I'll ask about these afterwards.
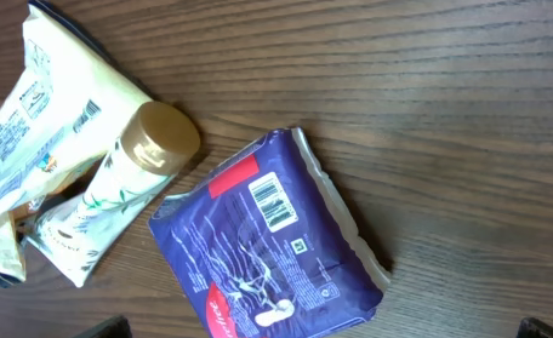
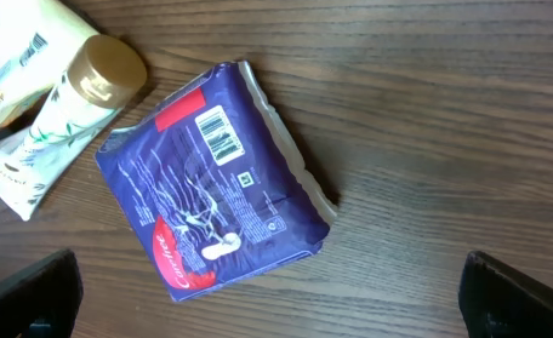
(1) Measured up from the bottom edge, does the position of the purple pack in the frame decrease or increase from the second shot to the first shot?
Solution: decrease
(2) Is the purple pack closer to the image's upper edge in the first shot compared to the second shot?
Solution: no
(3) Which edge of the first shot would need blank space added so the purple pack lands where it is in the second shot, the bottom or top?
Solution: bottom
